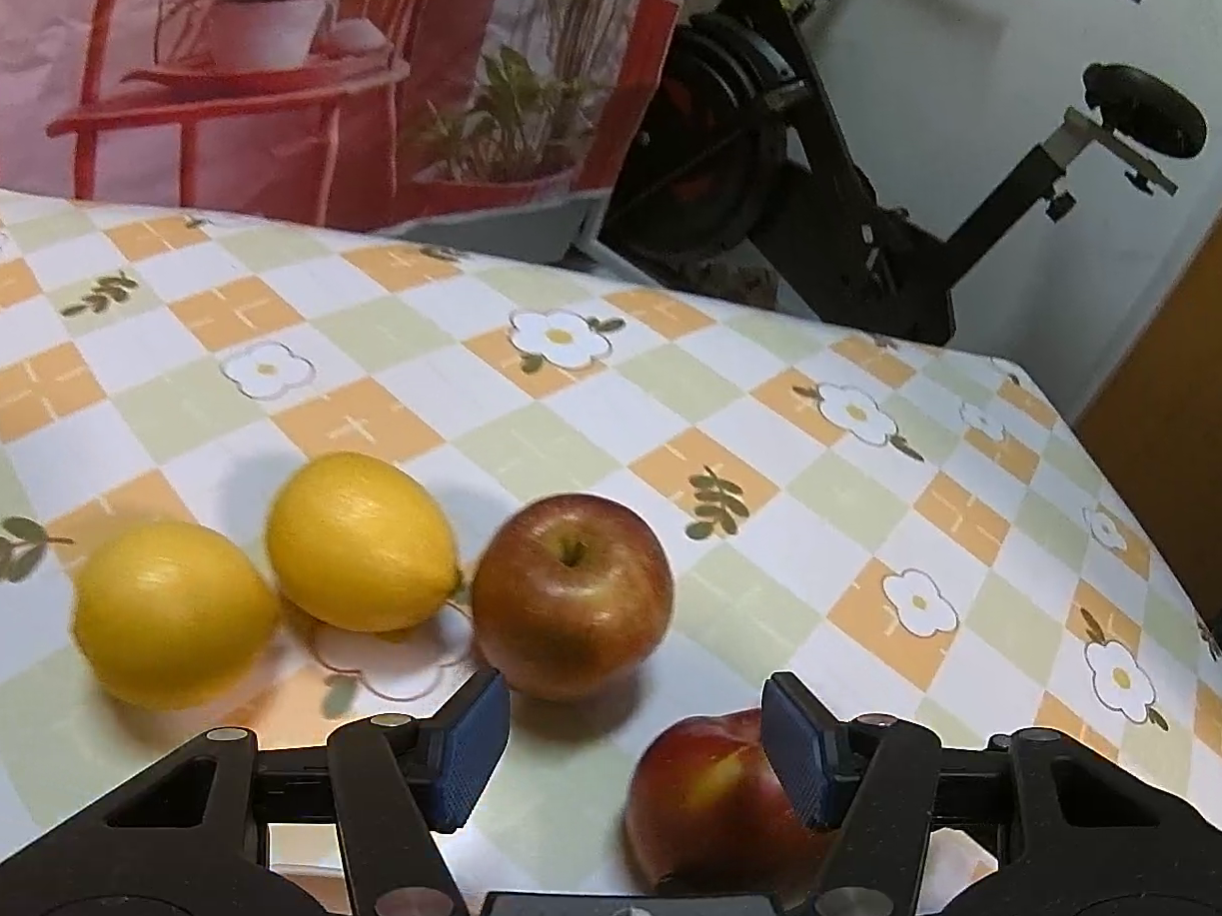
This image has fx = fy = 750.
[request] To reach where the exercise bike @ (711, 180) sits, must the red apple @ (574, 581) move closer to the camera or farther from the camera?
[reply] farther
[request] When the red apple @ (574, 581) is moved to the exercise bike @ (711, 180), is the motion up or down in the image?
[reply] up
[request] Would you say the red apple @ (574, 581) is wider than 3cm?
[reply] yes
